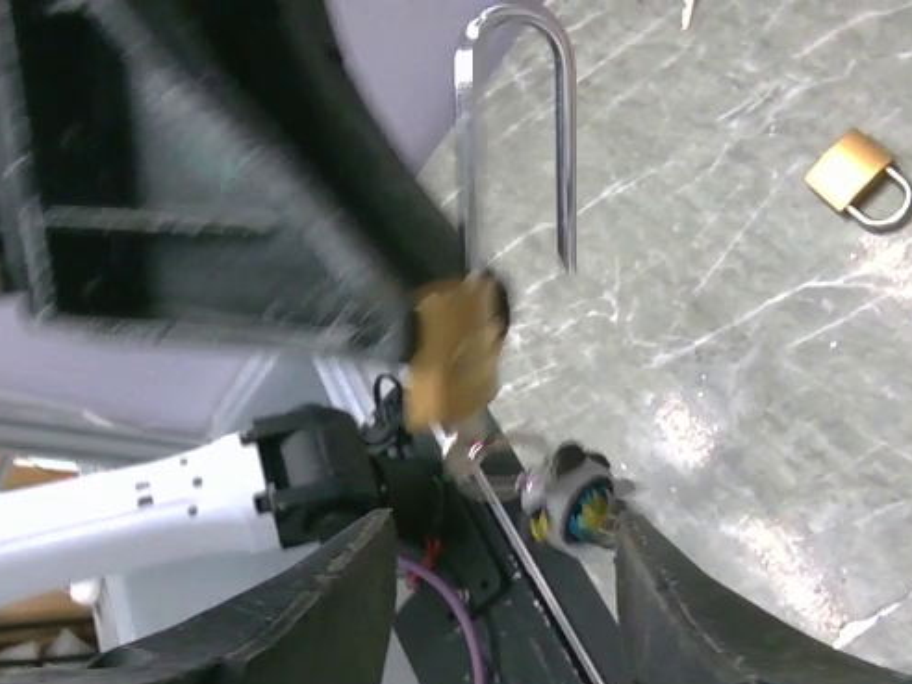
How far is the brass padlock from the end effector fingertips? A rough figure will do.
approximately 35 cm
